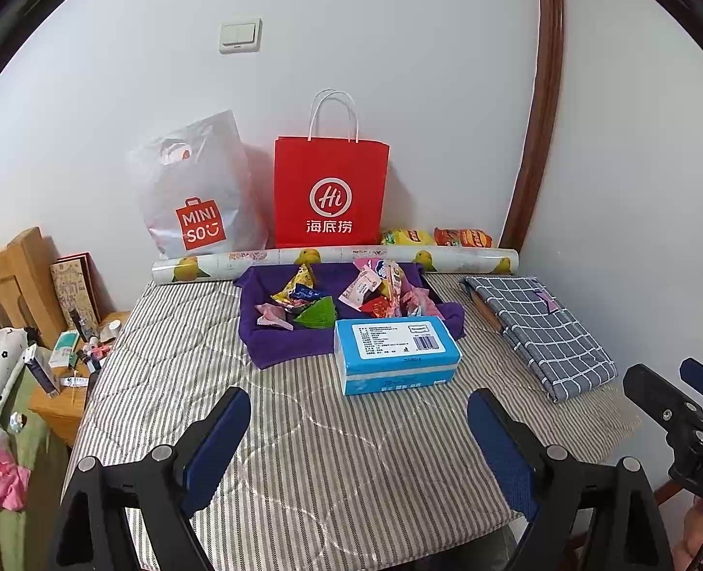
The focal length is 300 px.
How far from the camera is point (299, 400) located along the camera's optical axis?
0.35 meters

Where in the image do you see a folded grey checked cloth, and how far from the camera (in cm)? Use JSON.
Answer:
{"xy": [544, 332], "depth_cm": 48.1}

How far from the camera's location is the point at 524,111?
0.65 m

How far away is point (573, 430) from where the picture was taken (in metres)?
0.31

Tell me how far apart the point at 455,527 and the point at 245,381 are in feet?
1.03

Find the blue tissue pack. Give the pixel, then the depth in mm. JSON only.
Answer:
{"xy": [397, 356], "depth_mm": 354}

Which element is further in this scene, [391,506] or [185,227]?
[185,227]

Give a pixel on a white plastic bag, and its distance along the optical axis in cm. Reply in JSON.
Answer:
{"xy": [195, 196], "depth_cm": 49.3}

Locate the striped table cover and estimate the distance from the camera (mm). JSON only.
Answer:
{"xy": [316, 458], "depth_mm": 284}

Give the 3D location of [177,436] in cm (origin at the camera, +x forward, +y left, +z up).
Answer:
(27.5, 20.9, -17.4)

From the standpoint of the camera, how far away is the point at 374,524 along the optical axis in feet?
0.73

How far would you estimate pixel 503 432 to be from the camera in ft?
0.25

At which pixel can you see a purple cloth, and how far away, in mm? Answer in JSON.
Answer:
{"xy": [287, 346], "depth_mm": 404}

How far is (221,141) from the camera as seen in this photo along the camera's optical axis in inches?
17.86

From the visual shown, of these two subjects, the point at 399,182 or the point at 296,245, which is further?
the point at 399,182

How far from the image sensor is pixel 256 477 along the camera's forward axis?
0.832ft

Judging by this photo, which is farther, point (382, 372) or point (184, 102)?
point (184, 102)

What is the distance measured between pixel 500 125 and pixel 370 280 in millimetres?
601

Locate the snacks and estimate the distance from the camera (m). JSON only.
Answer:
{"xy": [345, 295], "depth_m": 0.545}

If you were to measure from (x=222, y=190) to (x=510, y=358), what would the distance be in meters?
0.60

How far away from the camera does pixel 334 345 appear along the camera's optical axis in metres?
0.42

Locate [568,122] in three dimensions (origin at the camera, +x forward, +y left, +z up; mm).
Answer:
(566, -587, 466)

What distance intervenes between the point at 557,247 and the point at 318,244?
0.65 metres
